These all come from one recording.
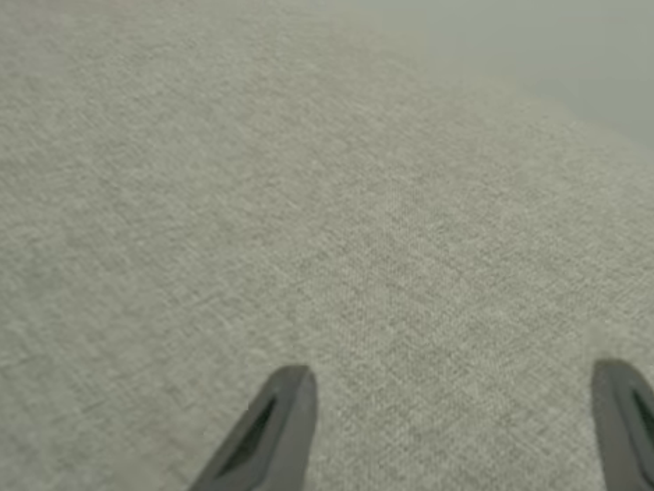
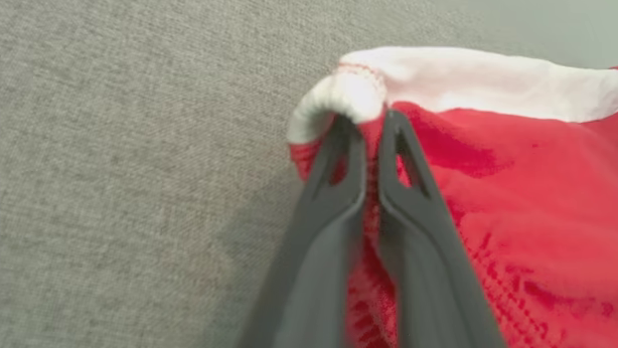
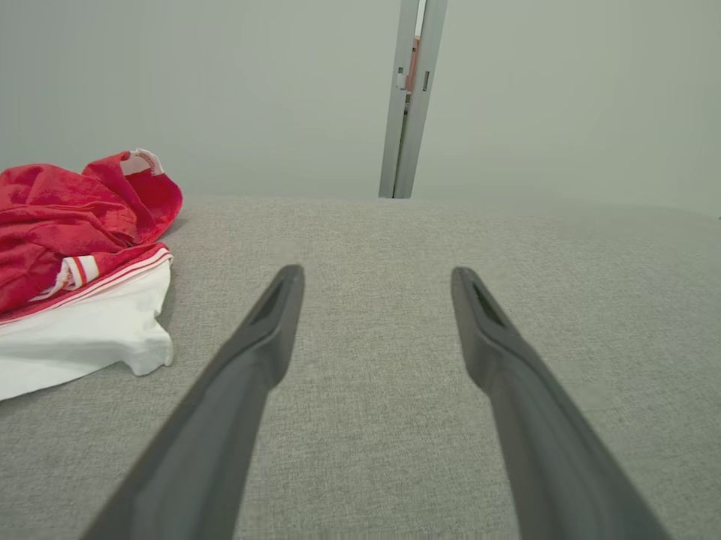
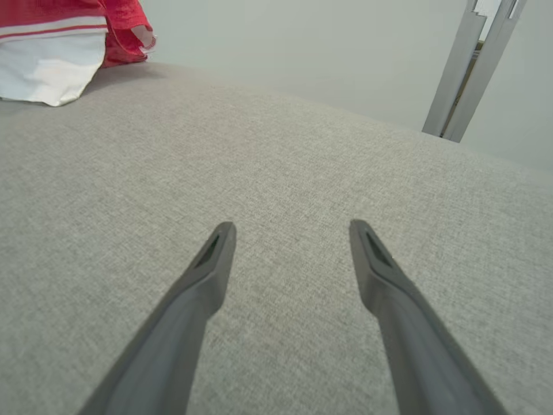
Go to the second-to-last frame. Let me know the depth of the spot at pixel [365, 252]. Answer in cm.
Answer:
approx. 35.4 cm
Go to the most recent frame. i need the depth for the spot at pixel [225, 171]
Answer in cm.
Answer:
approx. 20.3 cm
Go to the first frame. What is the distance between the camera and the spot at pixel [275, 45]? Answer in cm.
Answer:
approx. 29.4 cm
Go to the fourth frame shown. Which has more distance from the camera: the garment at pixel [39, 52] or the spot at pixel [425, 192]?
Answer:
the garment at pixel [39, 52]
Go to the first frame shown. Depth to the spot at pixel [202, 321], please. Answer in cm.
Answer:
approx. 14.5 cm
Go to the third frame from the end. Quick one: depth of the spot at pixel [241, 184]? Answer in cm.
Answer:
approx. 14.2 cm
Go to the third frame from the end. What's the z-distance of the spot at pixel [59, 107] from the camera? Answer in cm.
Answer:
approx. 12.7 cm
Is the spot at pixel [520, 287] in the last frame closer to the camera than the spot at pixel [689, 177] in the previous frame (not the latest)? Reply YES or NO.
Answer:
YES
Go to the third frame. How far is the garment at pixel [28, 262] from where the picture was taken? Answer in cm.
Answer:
approx. 24.4 cm
